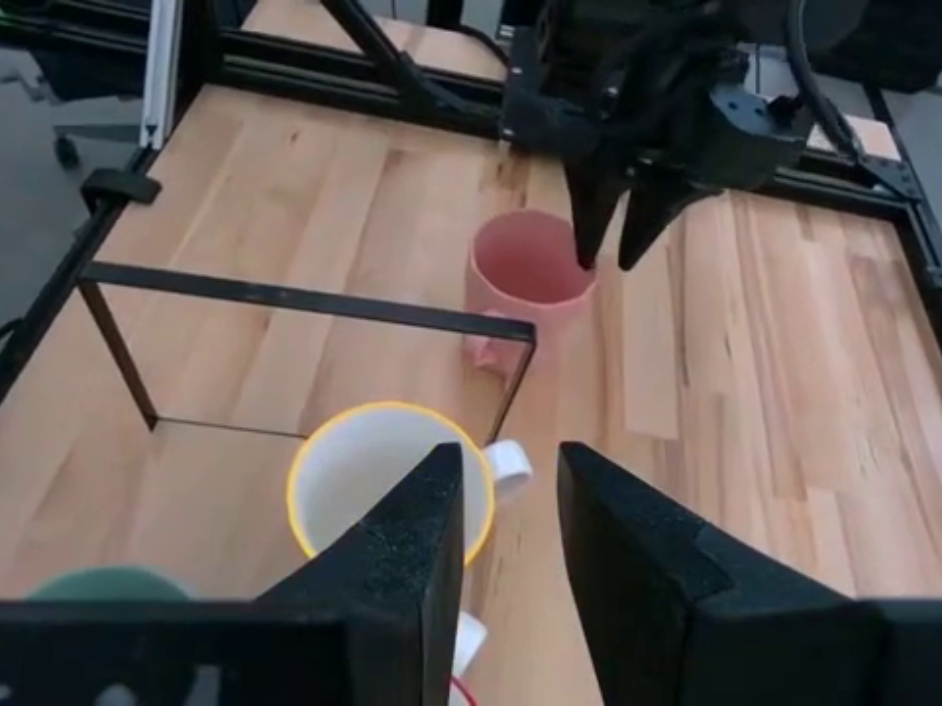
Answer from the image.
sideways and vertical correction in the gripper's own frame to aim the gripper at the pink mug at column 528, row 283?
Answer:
4.3 cm right and 5.9 cm down
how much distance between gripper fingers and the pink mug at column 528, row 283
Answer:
approx. 37.4 cm
